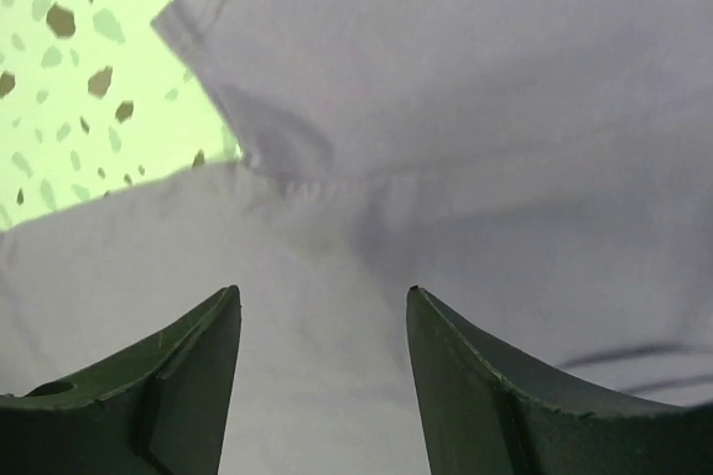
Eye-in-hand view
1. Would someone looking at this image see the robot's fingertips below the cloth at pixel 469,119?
yes
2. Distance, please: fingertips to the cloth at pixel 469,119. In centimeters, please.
8.6
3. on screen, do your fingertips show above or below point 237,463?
above
